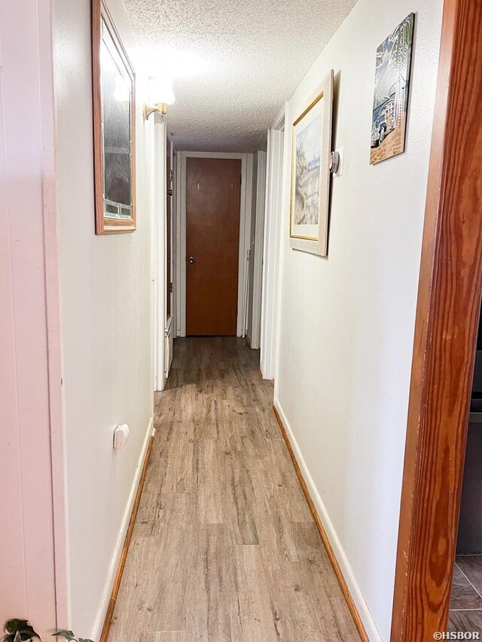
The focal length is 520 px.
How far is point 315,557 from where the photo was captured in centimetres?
209

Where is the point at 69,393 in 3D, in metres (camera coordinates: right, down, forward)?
(-0.40, 0.17, 1.21)

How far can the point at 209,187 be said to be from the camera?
5844 mm

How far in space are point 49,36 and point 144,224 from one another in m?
1.64

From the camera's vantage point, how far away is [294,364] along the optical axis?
310cm

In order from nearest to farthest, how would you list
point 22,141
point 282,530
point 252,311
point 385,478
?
1. point 22,141
2. point 385,478
3. point 282,530
4. point 252,311

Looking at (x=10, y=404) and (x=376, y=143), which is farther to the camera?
(x=376, y=143)

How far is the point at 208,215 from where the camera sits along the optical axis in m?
5.90

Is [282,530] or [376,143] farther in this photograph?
[282,530]

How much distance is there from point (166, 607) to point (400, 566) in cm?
85

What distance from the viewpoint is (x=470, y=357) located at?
4.14 ft

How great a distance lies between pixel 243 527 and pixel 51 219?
5.59 ft

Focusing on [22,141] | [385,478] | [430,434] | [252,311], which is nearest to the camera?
[22,141]

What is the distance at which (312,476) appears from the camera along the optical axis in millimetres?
2525

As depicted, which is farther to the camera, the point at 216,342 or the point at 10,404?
the point at 216,342

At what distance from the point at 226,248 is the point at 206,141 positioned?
1.39 metres

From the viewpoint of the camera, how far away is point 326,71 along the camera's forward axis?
7.68ft

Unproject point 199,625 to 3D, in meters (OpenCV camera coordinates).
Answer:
(-0.13, 1.00, 1.70)

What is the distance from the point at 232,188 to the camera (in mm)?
5859

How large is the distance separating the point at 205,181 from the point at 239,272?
1.10 m

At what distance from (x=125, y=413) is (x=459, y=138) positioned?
1.57m

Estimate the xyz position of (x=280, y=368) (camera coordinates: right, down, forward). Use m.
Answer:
(0.28, 0.33, 3.61)

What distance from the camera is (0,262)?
1080 mm
